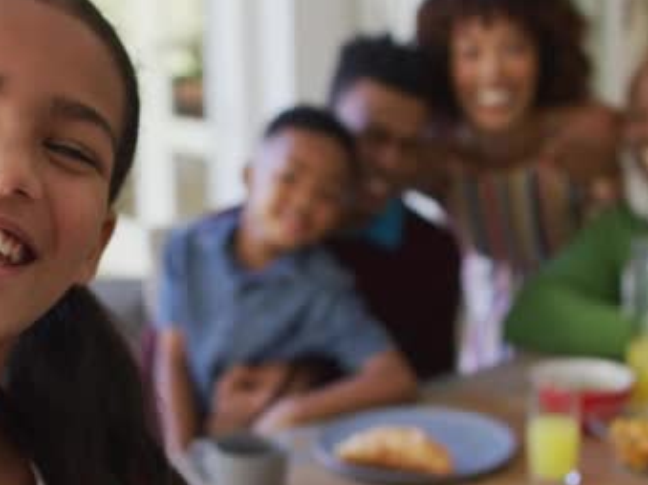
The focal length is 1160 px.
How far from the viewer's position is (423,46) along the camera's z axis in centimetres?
220

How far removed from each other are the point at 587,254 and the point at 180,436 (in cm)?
78

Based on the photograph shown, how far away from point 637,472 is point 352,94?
88 cm

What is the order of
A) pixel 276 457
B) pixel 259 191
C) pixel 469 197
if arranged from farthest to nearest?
pixel 469 197, pixel 259 191, pixel 276 457

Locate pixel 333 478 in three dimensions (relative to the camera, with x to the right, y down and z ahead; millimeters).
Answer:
(12, 293, 1445)

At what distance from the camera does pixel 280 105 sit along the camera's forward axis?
2.84 metres

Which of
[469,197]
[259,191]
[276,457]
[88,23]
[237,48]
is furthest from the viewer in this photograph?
[237,48]

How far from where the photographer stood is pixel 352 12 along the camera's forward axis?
287 centimetres

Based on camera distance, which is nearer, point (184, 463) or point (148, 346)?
point (184, 463)

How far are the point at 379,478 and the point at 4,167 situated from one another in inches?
32.2

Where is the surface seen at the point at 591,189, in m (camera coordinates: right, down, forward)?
(0.48, -0.09, 2.14)

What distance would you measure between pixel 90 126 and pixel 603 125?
1.53m

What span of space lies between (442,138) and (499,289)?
0.34 m

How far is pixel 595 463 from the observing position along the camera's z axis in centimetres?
150

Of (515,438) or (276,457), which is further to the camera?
(515,438)

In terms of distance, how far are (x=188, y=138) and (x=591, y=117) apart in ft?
4.40

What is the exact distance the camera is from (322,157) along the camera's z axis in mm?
1817

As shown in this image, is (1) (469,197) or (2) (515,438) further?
(1) (469,197)

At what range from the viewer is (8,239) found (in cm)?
71

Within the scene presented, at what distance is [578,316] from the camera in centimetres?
196

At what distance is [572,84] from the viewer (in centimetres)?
227

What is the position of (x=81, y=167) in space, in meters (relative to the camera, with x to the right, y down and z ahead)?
(-0.16, -0.05, 0.76)

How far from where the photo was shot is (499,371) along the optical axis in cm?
189
